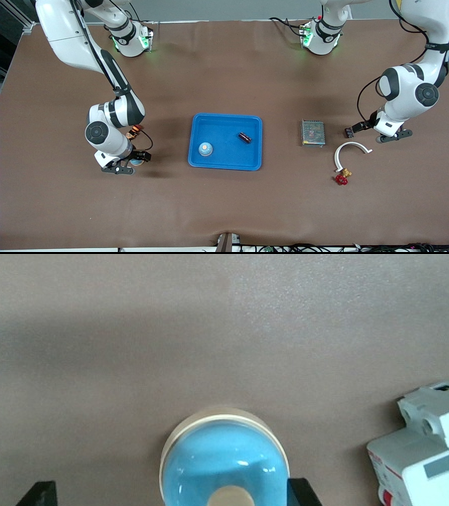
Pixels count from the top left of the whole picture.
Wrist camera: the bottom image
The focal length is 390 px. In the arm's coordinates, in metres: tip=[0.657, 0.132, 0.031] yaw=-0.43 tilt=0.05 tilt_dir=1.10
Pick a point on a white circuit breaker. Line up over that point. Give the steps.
White circuit breaker: pixel (448, 474)
Where the gripper would land: (172, 484)
Error right in the picture ≈ 0.119 m
Error up in the picture ≈ 0.002 m
Picture right, in the arm's axes = (cos(yaw), sin(yaw)) = (cos(-0.43), sin(-0.43)) = (0.909, -0.417)
Picture up, in the arm's axes = (-sin(yaw), cos(yaw)) = (0.417, 0.909)
Move = error right × picture right + error up × picture up = 0.119 × (0.909, -0.417) + 0.002 × (0.417, 0.909) = (0.109, -0.048) m
Goal = tip + move = (0.657, 0.132) + (0.109, -0.048) = (0.766, 0.084) m
Distance to move = √(0.109² + (-0.048)²) = 0.119 m
Already lined up (within 0.02 m)? 0.119 ≥ 0.02, so no
